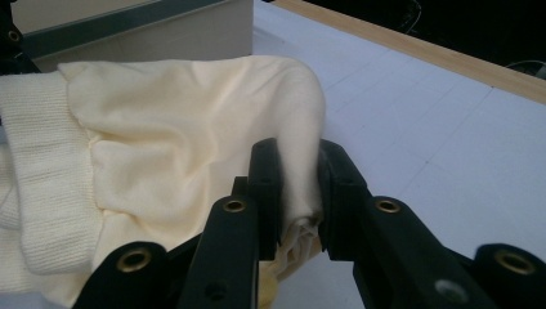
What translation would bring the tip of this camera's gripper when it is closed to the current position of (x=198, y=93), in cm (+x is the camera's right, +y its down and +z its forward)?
(-5.3, -4.3, 5.5)

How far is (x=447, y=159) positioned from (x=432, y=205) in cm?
5.3

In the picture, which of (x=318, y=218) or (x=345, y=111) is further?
(x=345, y=111)

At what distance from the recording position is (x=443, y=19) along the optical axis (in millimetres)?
1556

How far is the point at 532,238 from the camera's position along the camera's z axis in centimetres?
17.8

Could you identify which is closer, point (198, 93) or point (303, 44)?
point (198, 93)

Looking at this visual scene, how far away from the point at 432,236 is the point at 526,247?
174 mm

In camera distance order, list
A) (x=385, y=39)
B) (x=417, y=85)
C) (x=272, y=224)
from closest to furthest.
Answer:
(x=272, y=224) < (x=417, y=85) < (x=385, y=39)

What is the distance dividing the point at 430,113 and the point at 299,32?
21.4 centimetres

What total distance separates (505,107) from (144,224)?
329 mm

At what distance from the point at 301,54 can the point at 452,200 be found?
23.4 centimetres

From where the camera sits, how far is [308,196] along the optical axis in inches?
3.40

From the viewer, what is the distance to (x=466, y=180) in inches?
8.26

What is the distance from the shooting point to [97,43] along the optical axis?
0.215m

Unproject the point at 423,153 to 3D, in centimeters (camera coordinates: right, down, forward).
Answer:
(12.4, 0.0, 22.9)

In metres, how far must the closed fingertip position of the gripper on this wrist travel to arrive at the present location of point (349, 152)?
0.131

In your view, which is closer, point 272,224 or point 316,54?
point 272,224

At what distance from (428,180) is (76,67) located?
23.8cm

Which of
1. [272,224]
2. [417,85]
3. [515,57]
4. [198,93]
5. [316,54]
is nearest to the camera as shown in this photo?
[272,224]

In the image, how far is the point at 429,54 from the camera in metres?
0.384

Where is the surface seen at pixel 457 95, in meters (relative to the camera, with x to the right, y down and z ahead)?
(0.189, -0.060, 0.284)

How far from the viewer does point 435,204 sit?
19.6cm

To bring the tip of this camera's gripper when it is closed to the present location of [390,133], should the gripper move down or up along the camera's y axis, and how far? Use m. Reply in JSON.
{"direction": "up", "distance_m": 0.025}

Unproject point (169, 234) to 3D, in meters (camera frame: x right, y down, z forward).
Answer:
(-0.049, 0.039, 0.134)

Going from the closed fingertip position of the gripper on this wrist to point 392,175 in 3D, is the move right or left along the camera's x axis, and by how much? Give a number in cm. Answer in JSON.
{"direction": "right", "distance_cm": 8.3}

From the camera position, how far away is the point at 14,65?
15.3 centimetres

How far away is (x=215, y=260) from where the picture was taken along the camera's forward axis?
5.4 centimetres
